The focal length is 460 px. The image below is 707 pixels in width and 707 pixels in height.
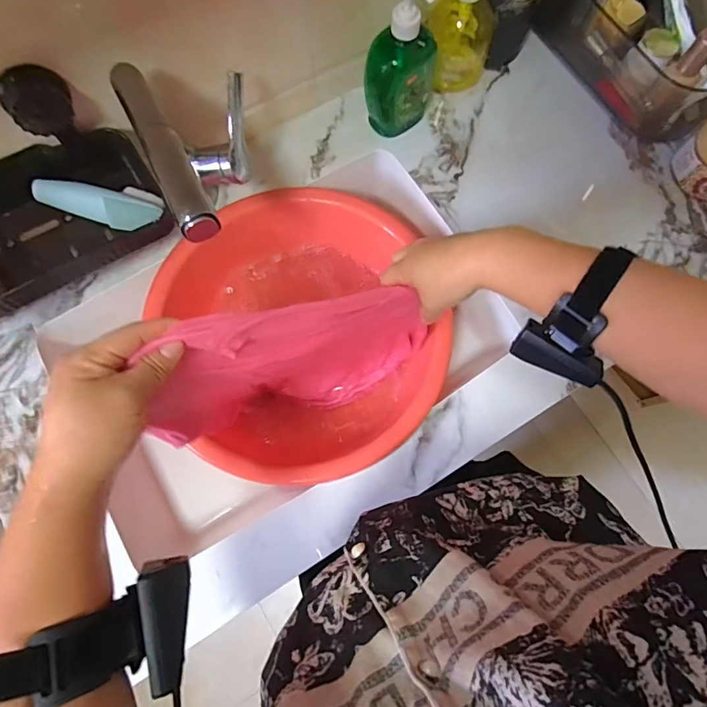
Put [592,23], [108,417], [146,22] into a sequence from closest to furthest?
[108,417] < [146,22] < [592,23]

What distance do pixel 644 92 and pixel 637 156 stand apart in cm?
8.3

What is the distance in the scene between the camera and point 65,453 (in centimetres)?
27.0

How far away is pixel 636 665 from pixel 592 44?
0.67 metres

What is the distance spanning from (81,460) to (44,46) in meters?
0.37

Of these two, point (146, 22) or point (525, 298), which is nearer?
point (525, 298)

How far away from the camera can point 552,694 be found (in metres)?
0.19

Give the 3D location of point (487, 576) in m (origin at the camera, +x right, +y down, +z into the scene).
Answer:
(0.082, 0.135, 0.279)

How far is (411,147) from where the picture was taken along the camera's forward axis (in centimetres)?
62.6

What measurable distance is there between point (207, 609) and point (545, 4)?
83.4 centimetres

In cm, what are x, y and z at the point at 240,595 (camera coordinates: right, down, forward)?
(-11.8, 25.4, 49.8)

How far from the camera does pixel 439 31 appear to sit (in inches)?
23.43

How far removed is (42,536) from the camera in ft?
0.85

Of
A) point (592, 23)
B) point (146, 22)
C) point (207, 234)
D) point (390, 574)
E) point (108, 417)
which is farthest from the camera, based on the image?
point (592, 23)

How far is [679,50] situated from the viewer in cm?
54.9

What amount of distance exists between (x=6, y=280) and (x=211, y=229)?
0.956ft

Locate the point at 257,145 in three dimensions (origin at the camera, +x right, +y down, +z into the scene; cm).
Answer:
(-12.7, -28.0, 62.5)

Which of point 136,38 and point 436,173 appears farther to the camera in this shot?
point 436,173

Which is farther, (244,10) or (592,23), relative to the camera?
(592,23)

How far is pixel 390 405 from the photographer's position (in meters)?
0.60

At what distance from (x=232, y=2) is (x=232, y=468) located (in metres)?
0.47

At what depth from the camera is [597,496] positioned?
42.3 centimetres

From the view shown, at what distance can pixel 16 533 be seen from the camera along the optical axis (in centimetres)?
26.0
